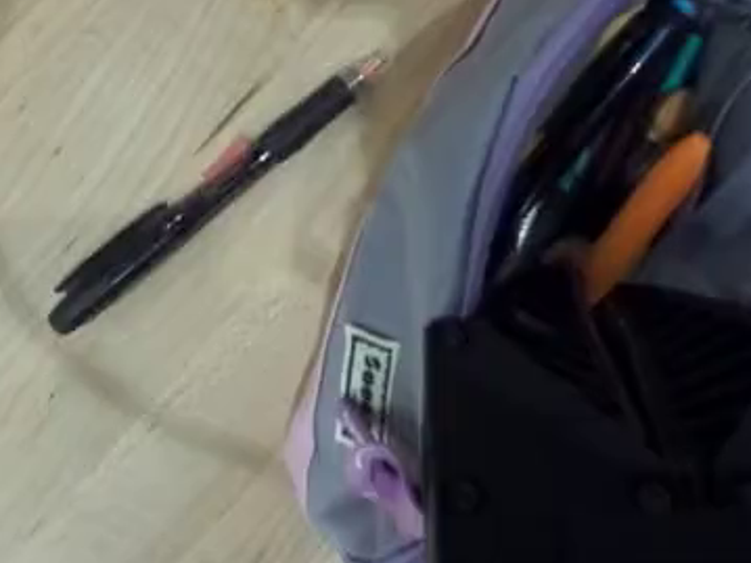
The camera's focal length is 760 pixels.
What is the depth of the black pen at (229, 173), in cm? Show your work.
True span ≈ 14.2 cm
Edge pixels: (48, 321), (377, 53)
Apparent span = √((377 − 48)² + (321 − 53)²) = 424 px
Depth = focal length × true span / apparent span = 760 × 14.2 / 424 = 25.5 cm
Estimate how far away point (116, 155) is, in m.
0.26
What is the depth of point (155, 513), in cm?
28.1
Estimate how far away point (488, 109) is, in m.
0.18
